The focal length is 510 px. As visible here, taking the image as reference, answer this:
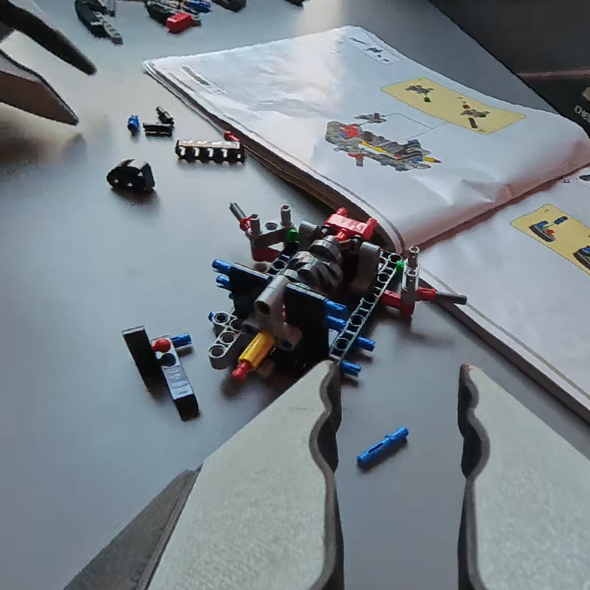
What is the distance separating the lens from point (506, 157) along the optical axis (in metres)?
0.330

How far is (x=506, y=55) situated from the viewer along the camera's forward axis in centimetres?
47.7

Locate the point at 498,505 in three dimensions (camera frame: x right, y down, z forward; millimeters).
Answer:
(34, 36, 75)

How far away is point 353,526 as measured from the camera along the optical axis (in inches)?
6.60

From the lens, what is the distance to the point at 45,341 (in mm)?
242

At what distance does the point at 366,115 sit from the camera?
39.0 centimetres

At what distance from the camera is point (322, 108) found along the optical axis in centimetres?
39.5

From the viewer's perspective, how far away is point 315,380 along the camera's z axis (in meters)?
0.124

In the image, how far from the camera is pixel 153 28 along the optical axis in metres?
0.496

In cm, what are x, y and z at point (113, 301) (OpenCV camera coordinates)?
(-7.8, 0.9, 25.9)

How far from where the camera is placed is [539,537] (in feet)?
0.220

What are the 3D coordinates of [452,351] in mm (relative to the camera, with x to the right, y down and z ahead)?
(75, 27, 230)
